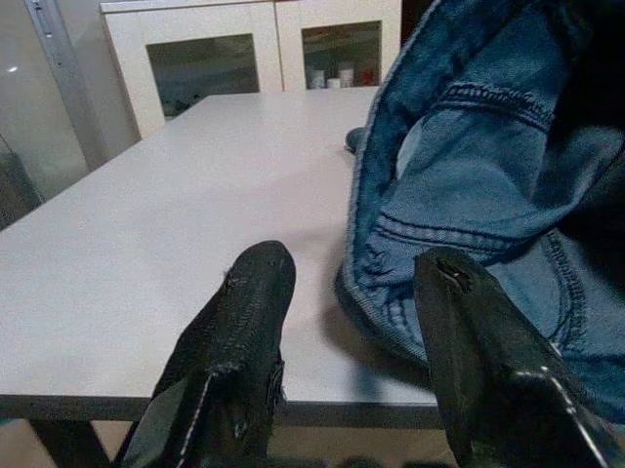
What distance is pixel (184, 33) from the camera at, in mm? Approx. 845 millimeters.
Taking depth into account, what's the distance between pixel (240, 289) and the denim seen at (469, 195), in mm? Approx. 165 millimeters.
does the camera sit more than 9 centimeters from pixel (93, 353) Yes.
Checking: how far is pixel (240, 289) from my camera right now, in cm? Approx. 7.5 centimeters.
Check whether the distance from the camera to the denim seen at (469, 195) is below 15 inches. Yes.
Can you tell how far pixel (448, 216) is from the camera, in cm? Approx. 20.2 centimeters.
